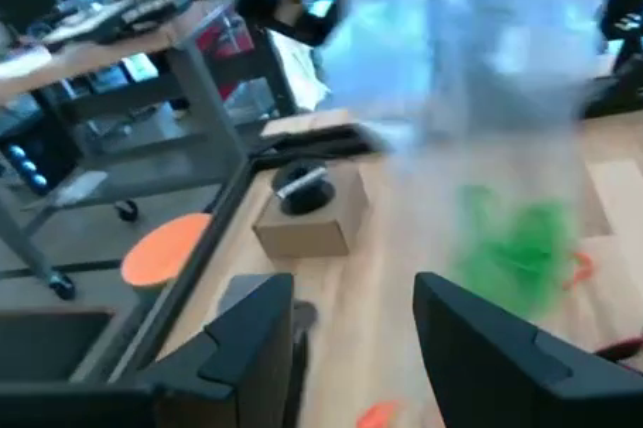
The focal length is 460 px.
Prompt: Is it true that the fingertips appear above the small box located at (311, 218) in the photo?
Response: no

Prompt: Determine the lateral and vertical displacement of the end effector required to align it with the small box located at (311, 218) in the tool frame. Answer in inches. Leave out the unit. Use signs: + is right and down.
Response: [-0.7, 4.6]

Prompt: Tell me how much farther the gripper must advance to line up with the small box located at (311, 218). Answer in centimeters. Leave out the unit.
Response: 37.8

